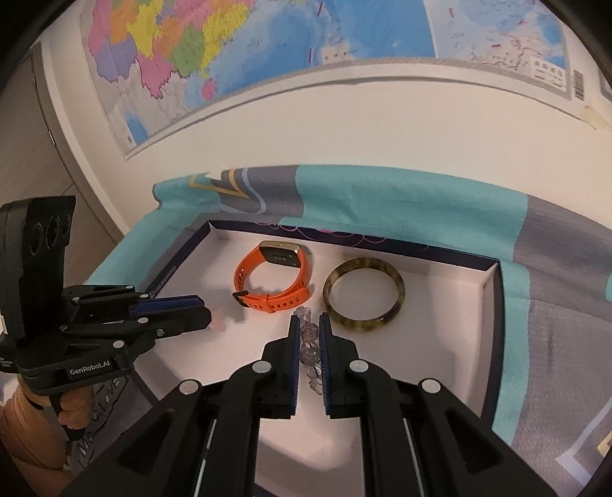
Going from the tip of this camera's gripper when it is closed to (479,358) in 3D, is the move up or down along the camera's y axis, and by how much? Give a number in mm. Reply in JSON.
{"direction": "down", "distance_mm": 25}

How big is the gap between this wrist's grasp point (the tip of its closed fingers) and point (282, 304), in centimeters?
5.2

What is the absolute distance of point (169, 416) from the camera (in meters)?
0.052

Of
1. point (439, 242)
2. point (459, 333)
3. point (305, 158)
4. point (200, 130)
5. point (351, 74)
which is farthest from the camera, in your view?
point (200, 130)

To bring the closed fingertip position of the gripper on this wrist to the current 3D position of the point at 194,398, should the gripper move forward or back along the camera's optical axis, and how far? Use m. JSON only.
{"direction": "back", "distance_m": 0.069}

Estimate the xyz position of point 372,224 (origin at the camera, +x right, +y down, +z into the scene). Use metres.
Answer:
(0.071, -0.044, 0.249)

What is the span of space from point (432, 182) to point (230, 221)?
214 mm

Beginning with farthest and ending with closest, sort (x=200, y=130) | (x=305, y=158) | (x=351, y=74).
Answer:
(x=200, y=130)
(x=305, y=158)
(x=351, y=74)

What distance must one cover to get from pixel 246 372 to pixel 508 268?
0.208 metres

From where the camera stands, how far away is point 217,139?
0.300 meters

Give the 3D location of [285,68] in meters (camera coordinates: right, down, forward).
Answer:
(-0.023, -0.204, 0.180)

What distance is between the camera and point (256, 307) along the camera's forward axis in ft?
0.602

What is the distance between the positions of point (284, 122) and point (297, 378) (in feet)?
0.850

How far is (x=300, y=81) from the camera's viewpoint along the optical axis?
0.187 meters

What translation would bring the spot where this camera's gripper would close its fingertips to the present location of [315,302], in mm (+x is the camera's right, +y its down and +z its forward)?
(5, -6, 52)

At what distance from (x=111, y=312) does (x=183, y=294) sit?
0.093 m

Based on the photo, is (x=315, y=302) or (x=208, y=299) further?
(x=208, y=299)

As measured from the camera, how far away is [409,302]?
0.523ft

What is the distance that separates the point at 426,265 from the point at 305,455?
0.156m

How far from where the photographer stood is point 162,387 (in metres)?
0.157

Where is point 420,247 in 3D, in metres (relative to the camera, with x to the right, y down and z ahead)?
(0.082, -0.013, 0.156)

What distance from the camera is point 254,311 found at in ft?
0.625

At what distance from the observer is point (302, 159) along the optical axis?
0.860 feet

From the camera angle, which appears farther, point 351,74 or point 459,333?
point 351,74

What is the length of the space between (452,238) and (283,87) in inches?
9.40

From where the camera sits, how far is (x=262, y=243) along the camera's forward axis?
0.694 ft

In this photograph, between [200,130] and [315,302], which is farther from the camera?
[200,130]
